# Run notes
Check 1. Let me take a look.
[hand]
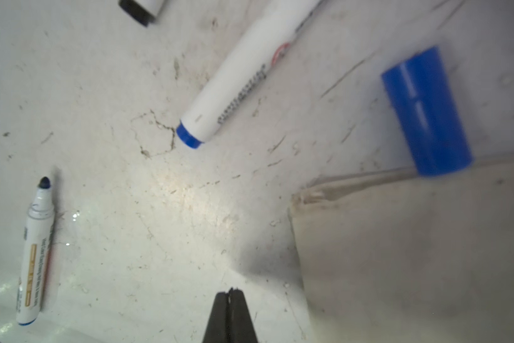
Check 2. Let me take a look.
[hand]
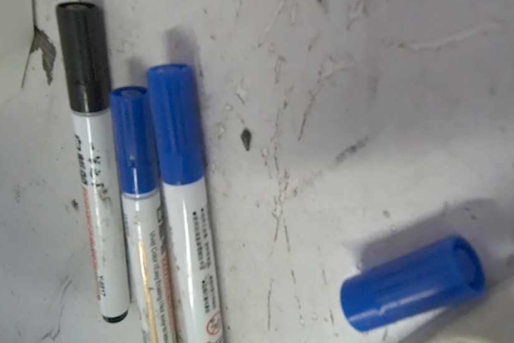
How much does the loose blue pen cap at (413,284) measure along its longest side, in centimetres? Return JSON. {"value_cm": 3.7}
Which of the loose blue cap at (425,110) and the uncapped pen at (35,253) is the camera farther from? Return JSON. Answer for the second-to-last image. {"value": "uncapped pen"}
